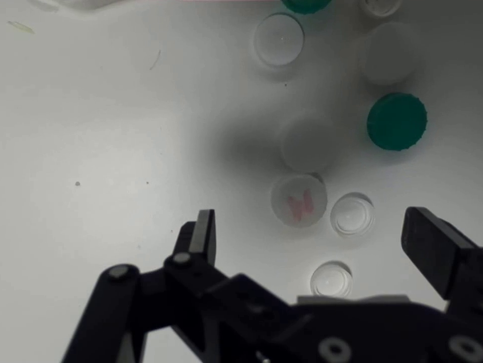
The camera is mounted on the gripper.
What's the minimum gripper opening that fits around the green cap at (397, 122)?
~42 millimeters.
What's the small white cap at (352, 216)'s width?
~33 millimeters.
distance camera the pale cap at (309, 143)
~241 millimeters.
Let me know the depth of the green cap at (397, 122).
~238 millimeters.
